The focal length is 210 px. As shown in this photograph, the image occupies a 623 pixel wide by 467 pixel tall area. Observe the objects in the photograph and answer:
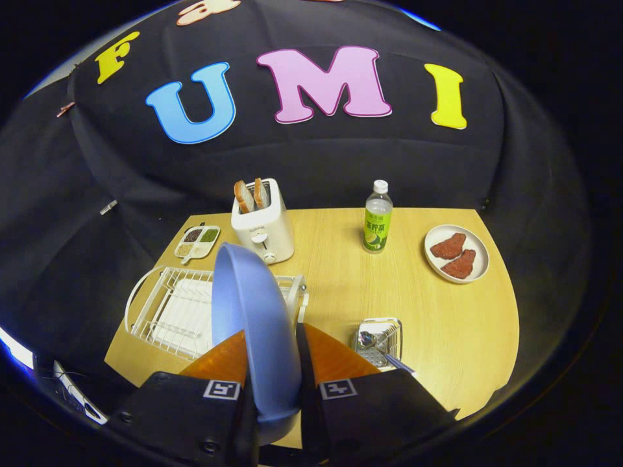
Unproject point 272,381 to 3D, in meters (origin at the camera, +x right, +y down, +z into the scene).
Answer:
(-0.014, 0.071, 0.068)

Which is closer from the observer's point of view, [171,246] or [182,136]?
[182,136]

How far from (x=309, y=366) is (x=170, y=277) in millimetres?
613

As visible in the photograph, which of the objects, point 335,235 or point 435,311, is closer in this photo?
point 435,311

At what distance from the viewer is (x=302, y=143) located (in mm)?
611

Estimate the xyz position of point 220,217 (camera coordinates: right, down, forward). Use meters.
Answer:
(-0.343, -0.073, 0.759)

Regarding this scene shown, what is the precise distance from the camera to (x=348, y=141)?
60.3 centimetres

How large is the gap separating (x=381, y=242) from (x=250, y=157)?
1.659 feet

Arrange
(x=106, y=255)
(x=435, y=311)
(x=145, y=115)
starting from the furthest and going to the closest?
(x=106, y=255)
(x=145, y=115)
(x=435, y=311)

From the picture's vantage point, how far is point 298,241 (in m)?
0.615

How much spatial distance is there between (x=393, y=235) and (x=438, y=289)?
224 millimetres

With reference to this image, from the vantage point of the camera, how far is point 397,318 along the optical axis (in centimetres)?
39.0

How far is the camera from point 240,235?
0.471 meters

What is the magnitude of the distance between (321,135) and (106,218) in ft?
3.315

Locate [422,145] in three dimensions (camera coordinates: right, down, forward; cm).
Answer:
(38.2, -33.7, 58.9)

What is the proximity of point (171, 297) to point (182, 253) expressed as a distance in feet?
0.599

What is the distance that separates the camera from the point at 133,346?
35.4 cm

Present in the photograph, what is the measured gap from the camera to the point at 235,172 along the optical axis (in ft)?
2.268

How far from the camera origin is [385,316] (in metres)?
0.403

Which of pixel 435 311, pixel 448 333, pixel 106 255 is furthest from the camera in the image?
pixel 106 255

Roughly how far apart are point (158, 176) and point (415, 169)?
3.273 feet

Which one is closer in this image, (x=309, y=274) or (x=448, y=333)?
(x=448, y=333)

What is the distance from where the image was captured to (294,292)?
0.344 m
